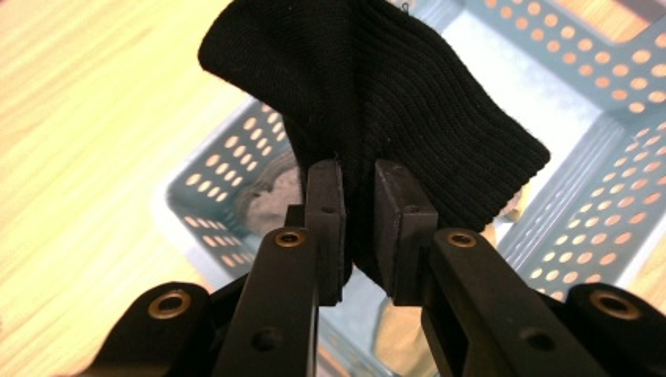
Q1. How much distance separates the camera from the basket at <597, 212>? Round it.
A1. Somewhere near 22 cm.

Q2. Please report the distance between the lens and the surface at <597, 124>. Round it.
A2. The depth is 27 cm.

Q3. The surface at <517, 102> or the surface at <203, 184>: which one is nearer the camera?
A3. That's the surface at <203, 184>.

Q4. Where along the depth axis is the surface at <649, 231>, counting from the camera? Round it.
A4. Estimated at 17 cm.

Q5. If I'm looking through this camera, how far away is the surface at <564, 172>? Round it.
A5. About 26 cm.

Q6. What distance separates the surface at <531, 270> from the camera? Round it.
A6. It's 24 cm away.

